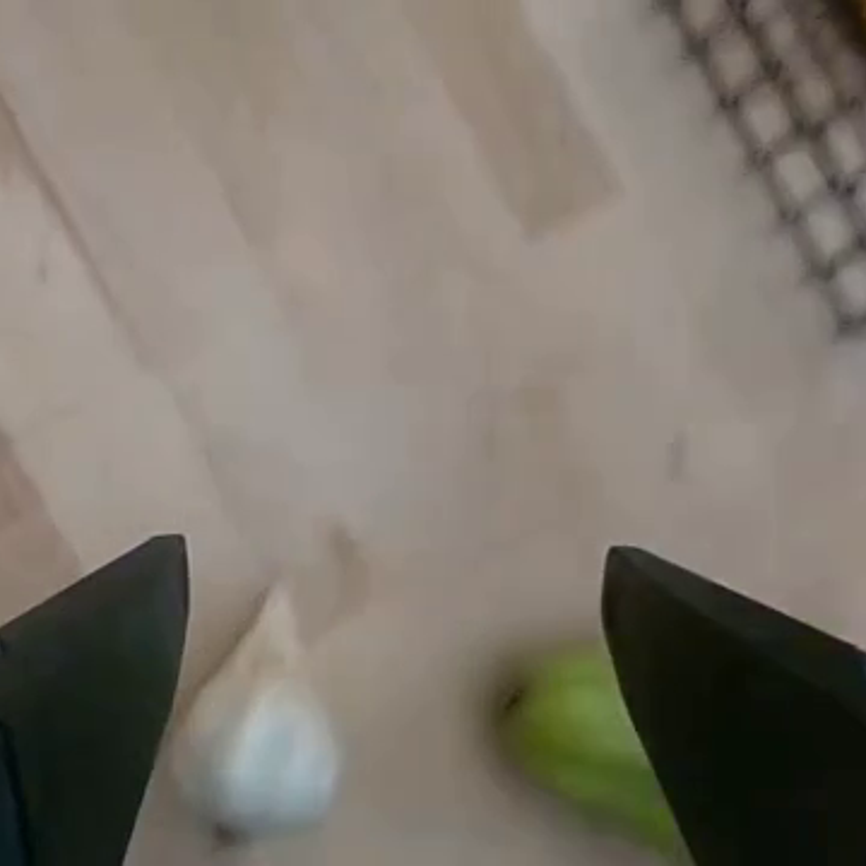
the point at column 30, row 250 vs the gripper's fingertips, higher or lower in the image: higher
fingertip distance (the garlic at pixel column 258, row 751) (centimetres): 11.9
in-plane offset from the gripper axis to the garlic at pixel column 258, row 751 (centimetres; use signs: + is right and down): -3.1, 9.4
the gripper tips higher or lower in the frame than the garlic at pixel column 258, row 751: higher
